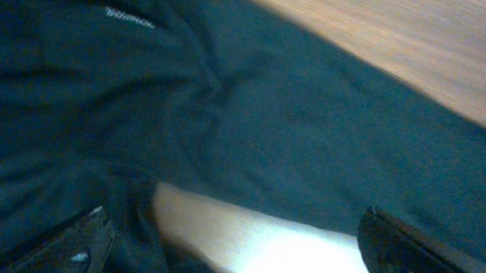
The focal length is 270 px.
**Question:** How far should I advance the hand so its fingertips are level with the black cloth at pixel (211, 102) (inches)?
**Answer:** In the pointing direction, the distance still to close between the jaws and the black cloth at pixel (211, 102) is 6.7 in.

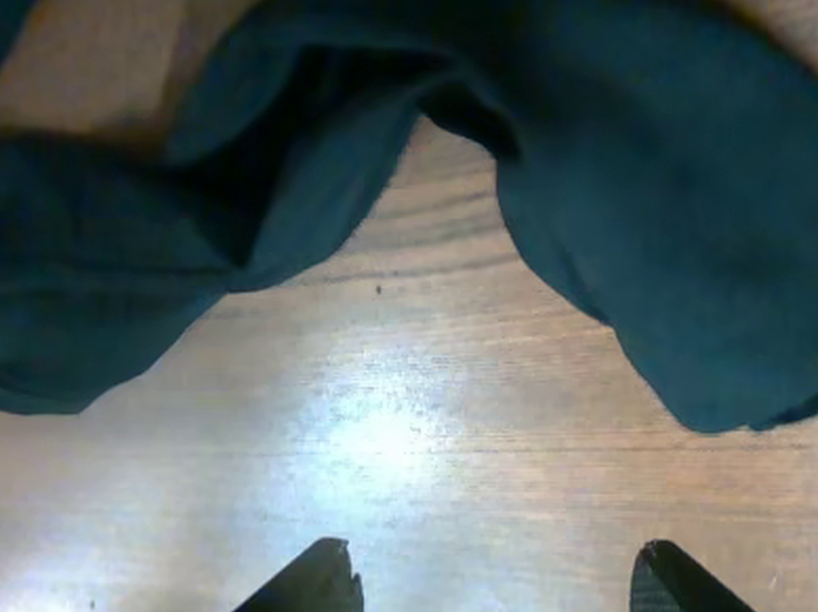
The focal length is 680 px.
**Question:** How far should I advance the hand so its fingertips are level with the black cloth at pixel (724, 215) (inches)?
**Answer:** In the pointing direction, the distance still to close between the jaws and the black cloth at pixel (724, 215) is 3.5 in.

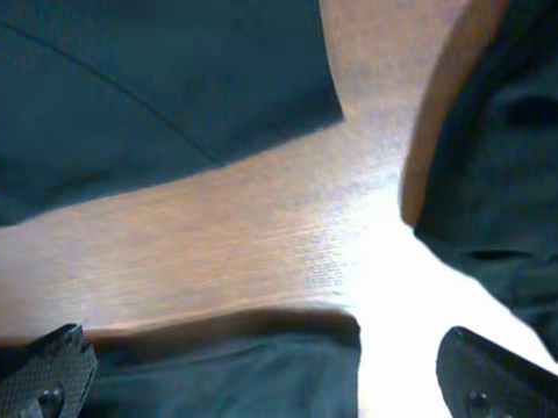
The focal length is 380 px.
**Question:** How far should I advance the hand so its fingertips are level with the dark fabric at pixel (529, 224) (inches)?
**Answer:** In the pointing direction, the distance still to close between the jaws and the dark fabric at pixel (529, 224) is 4.2 in.

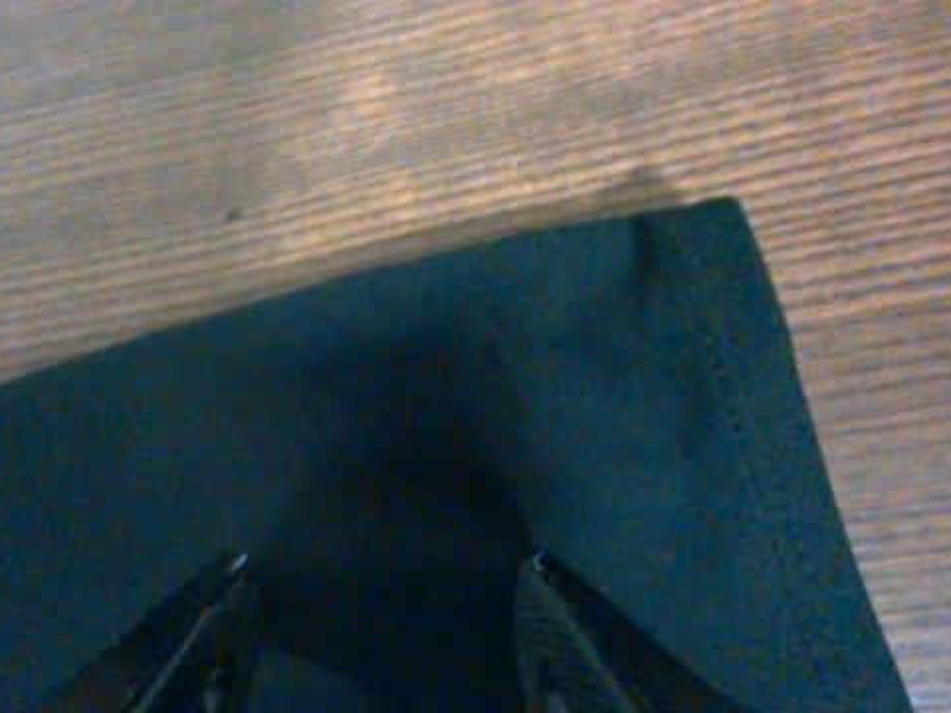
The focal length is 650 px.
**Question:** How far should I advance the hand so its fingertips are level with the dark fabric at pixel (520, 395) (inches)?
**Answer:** In the pointing direction, the distance still to close between the jaws and the dark fabric at pixel (520, 395) is 0.8 in.

